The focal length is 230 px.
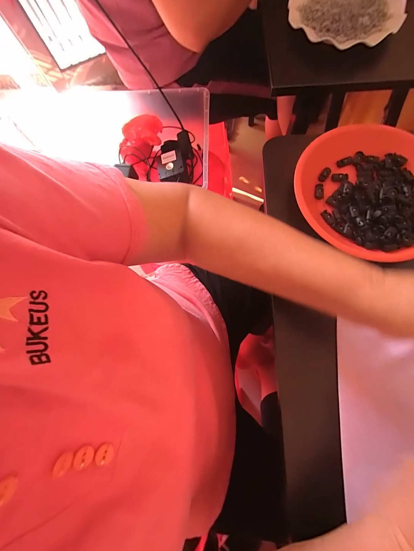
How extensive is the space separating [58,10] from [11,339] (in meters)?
1.621

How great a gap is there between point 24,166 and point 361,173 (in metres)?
0.360

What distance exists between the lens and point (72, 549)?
0.134m

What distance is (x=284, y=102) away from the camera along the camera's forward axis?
72.3 centimetres

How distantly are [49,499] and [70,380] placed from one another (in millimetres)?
65

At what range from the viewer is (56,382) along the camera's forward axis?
0.459 ft

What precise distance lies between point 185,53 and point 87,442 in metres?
0.771

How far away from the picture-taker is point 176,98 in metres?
0.630

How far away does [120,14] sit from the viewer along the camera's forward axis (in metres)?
0.515

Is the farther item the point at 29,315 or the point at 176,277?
the point at 176,277

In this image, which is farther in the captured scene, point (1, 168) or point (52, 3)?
point (52, 3)

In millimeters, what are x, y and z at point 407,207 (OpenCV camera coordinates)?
(248, -84, 264)

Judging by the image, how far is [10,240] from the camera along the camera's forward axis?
0.138 meters

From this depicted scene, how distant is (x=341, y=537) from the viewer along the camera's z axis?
0.565 ft

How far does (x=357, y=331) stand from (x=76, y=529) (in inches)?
11.05

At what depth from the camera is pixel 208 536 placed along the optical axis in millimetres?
504

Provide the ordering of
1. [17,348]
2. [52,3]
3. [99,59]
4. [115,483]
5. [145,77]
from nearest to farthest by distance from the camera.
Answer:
1. [17,348]
2. [115,483]
3. [145,77]
4. [52,3]
5. [99,59]

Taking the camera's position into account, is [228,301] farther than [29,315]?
Yes

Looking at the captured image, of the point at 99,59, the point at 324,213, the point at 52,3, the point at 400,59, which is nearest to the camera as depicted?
the point at 324,213

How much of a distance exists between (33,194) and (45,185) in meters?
0.010

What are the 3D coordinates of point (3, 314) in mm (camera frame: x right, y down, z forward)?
(-107, 21, 135)

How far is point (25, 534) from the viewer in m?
0.127

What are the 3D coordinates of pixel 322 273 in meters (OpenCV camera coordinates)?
(0.097, -0.002, 0.183)
